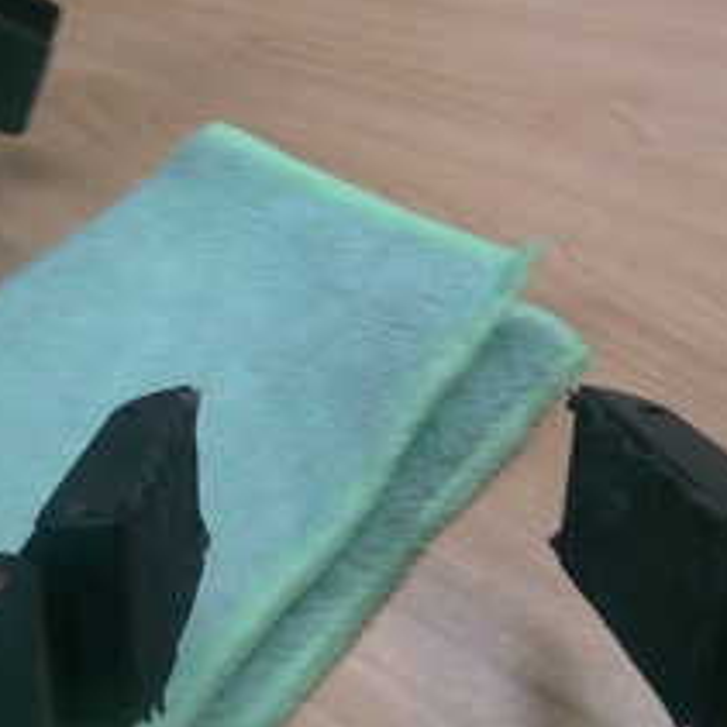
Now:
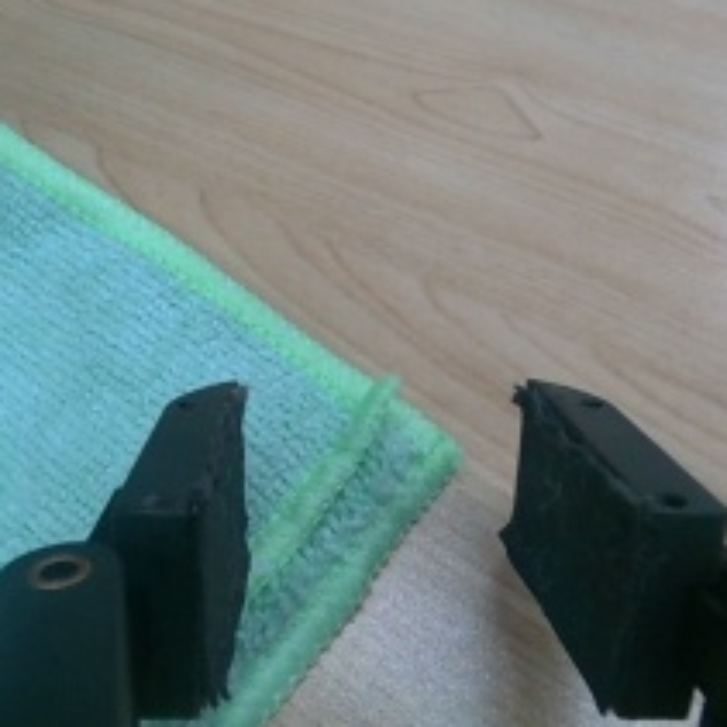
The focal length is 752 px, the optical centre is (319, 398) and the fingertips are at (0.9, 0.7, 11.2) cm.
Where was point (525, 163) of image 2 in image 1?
[638, 161]
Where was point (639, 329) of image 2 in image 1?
out of view
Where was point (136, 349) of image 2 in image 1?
[350, 272]
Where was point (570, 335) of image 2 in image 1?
[678, 276]
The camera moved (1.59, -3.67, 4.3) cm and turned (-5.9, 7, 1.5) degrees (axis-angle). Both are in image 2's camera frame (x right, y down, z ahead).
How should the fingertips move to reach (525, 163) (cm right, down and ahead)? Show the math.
Match in image 1: (638, 161)
Lens distortion: small
Without the rotation = (638, 161) rotated by (5.9, -7, -1.5) degrees = (537, 78)
Parallax in y = 78 - 163 = -85 px
Pixels from centre = 78 - 398 = -320 px
Depth = (focal length * move down - pixels from centre * move ahead) / parallax = (752 * (-3.67) - (-320) * 4.3) / (-85) = (-2759.84 - (-1376)) / (-85) = -1383.84 / (-85) = 16.3 cm
Right of the camera = (x - centre x) * depth / focal length = (525 - 319) * 16.3 / 752 = 4.5 cm
Down from the camera = (y - centre y) * depth / focal length = (163 - 398) * 16.3 / 752 = -5.1 cm
From the fingertips = (right, down, depth) - fingertips = (4.5, -5.1, 16.3) - (0.9, 0.7, 11.2) = (3.6, -5.8, 5.1) cm
If I closed now, would that point be between the fingertips? no
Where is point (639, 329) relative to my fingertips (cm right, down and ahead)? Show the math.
Match in image 1: out of view, so can't triangulate
Depth ~ 13.5 cm
Right of the camera = (x - centre x) * depth / focal length = (639 - 319) * 13.5 / 752 = 5.7 cm
Down from the camera = (y - centre y) * depth / focal length = (329 - 398) * 13.5 / 752 = -1.2 cm
From the fingertips = (right, down, depth) - fingertips = (5.7, -1.2, 13.5) - (0.9, 0.7, 11.2) = (4.8, -1.9, 2.3) cm
If I closed now, would that point be between the fingertips? no
